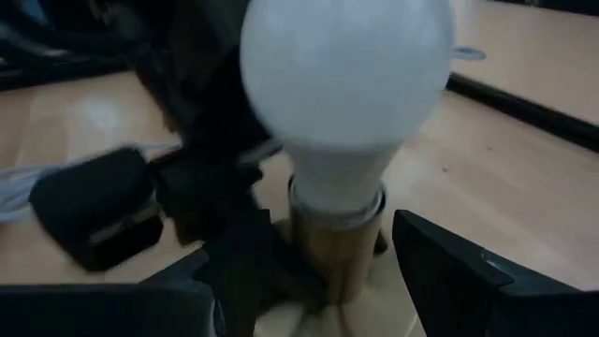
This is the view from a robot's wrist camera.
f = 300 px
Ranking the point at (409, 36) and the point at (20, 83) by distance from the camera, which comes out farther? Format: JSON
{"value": "point at (20, 83)"}
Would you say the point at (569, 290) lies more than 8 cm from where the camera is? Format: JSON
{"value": false}
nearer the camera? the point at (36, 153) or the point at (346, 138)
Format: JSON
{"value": "point at (346, 138)"}
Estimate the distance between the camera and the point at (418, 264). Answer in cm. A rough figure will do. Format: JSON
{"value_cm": 9}
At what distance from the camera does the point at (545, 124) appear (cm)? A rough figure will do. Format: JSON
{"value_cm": 36}
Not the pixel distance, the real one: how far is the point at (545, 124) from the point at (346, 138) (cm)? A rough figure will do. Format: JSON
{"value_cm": 39}
